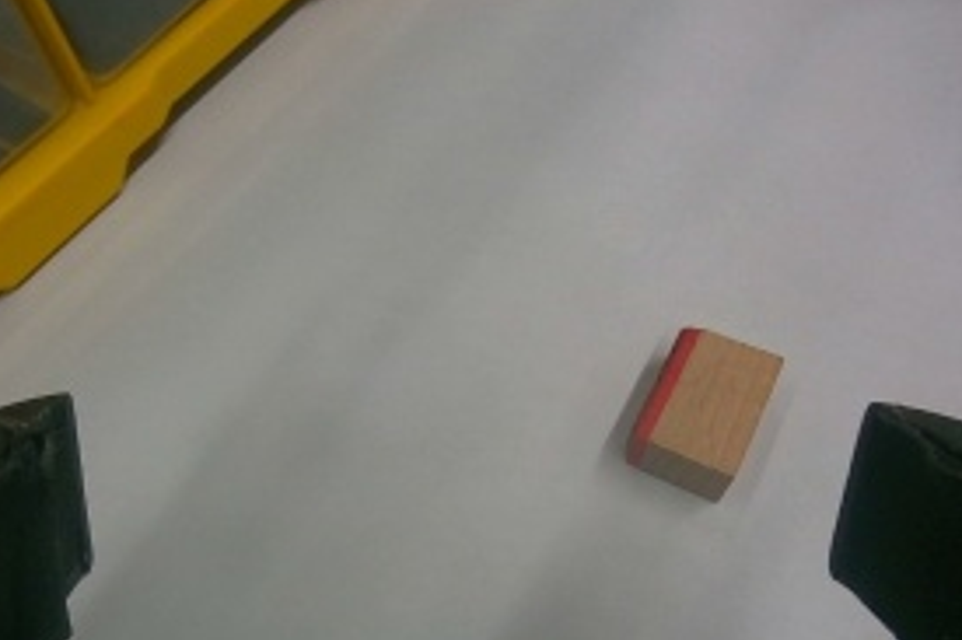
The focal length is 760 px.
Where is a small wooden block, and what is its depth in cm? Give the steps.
Position in the image: (718, 372)
Opposite edges: (670, 482), (734, 342)
Size in the image = sqrt((734 - 670)^2 + (482 - 342)^2) = 154 px
True size ≈ 3.8 cm
Depth = focal length * true size / size in the image = 760 * 3.8 / 154 = 18.8 cm
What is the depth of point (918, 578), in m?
0.08
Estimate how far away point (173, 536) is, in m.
0.19
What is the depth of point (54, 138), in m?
0.23
